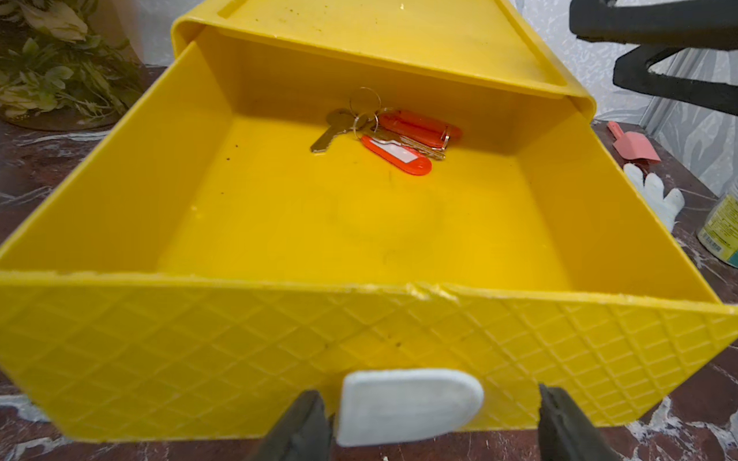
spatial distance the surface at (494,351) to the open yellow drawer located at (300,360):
4.9 centimetres
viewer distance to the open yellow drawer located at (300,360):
10.2 centimetres
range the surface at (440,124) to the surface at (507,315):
16.2 centimetres
